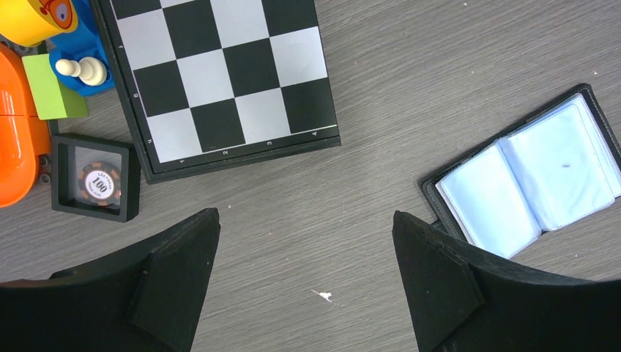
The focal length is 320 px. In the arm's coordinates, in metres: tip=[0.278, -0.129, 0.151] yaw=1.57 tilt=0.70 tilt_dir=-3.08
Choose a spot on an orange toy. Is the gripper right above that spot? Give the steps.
Orange toy: pixel (24, 133)
Going straight down, the gripper lands at: (313, 170)
Gap right in the picture ≈ -0.241 m
Gap up in the picture ≈ 0.033 m
Picture right, in the arm's axes = (cos(yaw), sin(yaw)) = (cos(1.57), sin(1.57)) = (0.001, 1.000)
Picture up, in the arm's axes = (-sin(yaw), cos(yaw)) = (-1.000, 0.001)
Move = gap right × picture right + gap up × picture up = -0.241 × (0.001, 1.000) + 0.033 × (-1.000, 0.001) = (-0.033, -0.241) m
New position = tip + move = (0.278, -0.129) + (-0.033, -0.241) = (0.245, -0.370) m
Length of the move = √((-0.033)² + (-0.241)²) = 0.243 m
Lined up (within 0.02 m)? 0.243 ≥ 0.02, so no
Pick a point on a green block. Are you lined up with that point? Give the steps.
Green block: pixel (58, 103)
Going straight down, the gripper lands at: (313, 170)
Gap right in the picture ≈ -0.209 m
Gap up in the picture ≈ 0.058 m
Picture right, in the arm's axes = (cos(yaw), sin(yaw)) = (cos(1.57), sin(1.57)) = (0.001, 1.000)
Picture up, in the arm's axes = (-sin(yaw), cos(yaw)) = (-1.000, 0.001)
Move = gap right × picture right + gap up × picture up = -0.209 × (0.001, 1.000) + 0.058 × (-1.000, 0.001) = (-0.058, -0.209) m
New position = tip + move = (0.278, -0.129) + (-0.058, -0.209) = (0.220, -0.338) m
Length of the move = √((-0.058)² + (-0.209)²) = 0.217 m
Lined up (within 0.02 m)? 0.217 ≥ 0.02, so no
